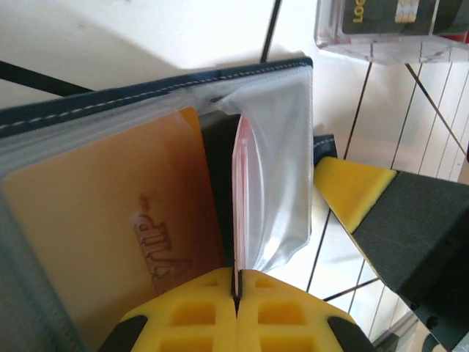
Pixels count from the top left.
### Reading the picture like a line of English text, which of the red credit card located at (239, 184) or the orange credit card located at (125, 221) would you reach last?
the red credit card

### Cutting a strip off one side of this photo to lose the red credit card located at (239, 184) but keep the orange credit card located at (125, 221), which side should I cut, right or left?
right

